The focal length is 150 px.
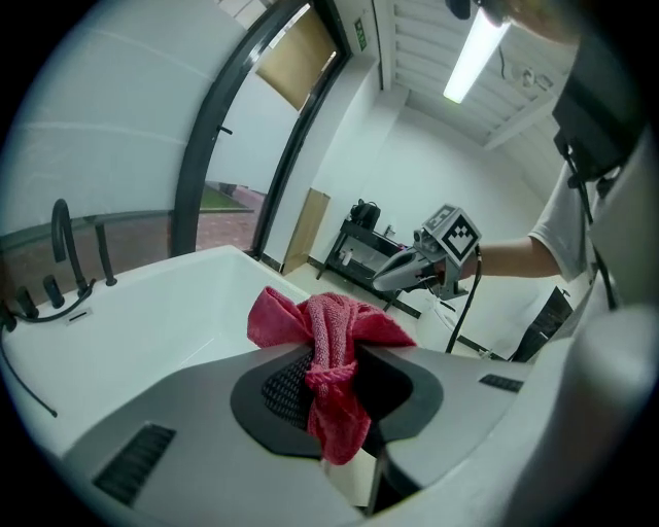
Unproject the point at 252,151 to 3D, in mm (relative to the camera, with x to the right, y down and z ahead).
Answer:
(-576, -833, 937)

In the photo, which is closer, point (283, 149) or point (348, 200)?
point (283, 149)

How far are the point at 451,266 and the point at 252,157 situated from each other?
1.359 m

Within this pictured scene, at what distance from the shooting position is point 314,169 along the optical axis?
1.289 meters

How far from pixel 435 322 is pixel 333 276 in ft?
4.668

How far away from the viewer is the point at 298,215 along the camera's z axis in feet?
4.720

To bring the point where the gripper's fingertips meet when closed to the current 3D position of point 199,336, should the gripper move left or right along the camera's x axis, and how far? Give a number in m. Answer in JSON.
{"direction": "left", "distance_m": 0.639}

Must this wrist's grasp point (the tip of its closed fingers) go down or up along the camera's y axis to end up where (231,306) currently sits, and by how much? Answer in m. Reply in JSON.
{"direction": "down", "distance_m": 0.173}

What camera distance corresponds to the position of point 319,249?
2101 millimetres

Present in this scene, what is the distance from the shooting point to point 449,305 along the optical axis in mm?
1748

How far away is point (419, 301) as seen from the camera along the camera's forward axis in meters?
2.069

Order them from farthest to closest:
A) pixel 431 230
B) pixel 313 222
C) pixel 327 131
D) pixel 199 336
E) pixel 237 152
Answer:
pixel 313 222
pixel 327 131
pixel 237 152
pixel 199 336
pixel 431 230

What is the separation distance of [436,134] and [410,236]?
4.835 ft

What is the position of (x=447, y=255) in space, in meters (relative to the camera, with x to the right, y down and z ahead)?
(0.172, -0.011, 0.196)

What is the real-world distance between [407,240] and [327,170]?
132.3 centimetres

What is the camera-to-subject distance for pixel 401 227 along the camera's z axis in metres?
1.910

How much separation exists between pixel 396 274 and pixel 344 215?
178.1 cm

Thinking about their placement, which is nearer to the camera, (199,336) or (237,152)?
(199,336)

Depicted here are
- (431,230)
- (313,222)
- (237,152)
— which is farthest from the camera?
(313,222)

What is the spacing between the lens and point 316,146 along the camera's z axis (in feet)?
4.026

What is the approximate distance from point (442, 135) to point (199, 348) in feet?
10.278

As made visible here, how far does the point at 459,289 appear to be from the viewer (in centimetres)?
22.5

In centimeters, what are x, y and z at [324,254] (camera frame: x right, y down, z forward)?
(-7.2, -11.7, 210.4)

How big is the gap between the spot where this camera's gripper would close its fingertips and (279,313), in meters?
0.048

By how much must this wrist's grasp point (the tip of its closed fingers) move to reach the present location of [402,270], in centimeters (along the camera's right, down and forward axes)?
(10.8, -4.2, 12.7)

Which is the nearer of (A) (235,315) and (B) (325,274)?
(A) (235,315)

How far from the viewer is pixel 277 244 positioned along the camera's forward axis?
5.182 feet
